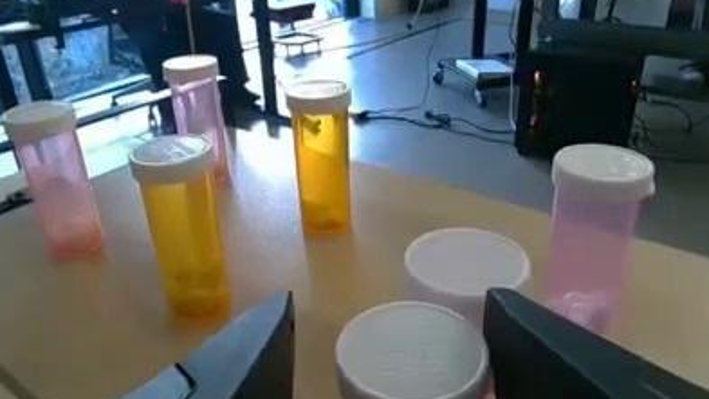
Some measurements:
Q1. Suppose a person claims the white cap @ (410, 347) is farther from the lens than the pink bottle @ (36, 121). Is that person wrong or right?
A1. Wrong

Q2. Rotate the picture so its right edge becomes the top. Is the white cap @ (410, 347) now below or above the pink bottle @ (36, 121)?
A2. Above

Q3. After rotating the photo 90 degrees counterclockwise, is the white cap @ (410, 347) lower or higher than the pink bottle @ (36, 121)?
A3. Higher

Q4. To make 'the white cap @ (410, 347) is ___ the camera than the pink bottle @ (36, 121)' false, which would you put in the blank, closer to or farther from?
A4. Farther from

